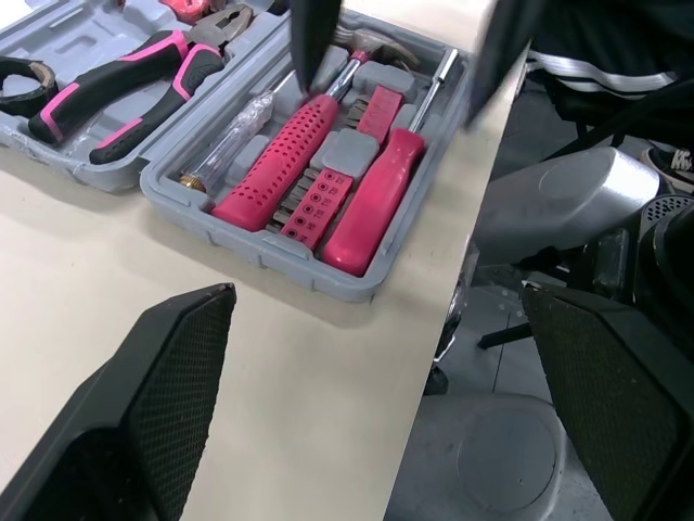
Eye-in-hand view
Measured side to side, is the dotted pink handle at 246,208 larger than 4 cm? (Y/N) N
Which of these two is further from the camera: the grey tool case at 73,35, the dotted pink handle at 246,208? The grey tool case
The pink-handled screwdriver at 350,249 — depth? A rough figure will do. 18 cm
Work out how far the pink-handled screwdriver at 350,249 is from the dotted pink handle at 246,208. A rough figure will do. 5 cm
